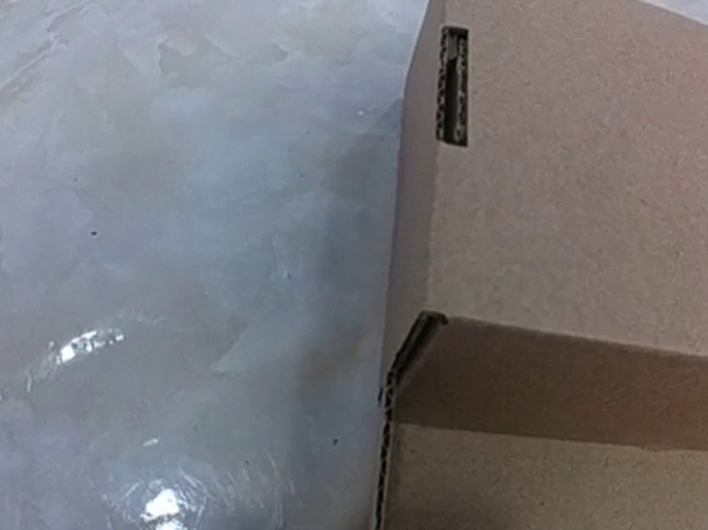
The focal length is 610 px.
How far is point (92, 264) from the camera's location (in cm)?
13.8

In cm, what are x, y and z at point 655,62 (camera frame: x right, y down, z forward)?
(6.1, -4.2, 11.0)

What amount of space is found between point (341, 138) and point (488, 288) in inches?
3.58

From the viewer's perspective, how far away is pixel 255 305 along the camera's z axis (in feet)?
0.453

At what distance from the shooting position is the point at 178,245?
143mm

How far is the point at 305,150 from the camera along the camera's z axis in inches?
6.29

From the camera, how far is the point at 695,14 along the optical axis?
220mm

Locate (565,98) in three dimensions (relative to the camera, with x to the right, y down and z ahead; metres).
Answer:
(0.037, -0.030, 0.100)

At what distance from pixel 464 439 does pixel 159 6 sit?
0.530 feet

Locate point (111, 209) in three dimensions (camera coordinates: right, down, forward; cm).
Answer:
(-6.1, -1.4, 14.6)

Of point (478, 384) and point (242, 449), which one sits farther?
point (242, 449)

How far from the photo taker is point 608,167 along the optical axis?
0.095 m

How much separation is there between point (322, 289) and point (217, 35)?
0.092m

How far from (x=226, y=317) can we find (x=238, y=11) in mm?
106

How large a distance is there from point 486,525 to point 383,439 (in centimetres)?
2.9

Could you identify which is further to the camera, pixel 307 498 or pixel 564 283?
pixel 307 498

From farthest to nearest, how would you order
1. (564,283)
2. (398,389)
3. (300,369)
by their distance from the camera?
1. (300,369)
2. (398,389)
3. (564,283)

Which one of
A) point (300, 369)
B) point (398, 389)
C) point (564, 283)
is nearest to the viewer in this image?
point (564, 283)

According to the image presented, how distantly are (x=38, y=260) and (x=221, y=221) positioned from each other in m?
0.047

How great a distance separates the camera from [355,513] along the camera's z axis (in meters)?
0.119

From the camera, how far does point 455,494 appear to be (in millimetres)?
120

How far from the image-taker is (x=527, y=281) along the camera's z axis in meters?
0.084

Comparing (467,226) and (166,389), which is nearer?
(467,226)
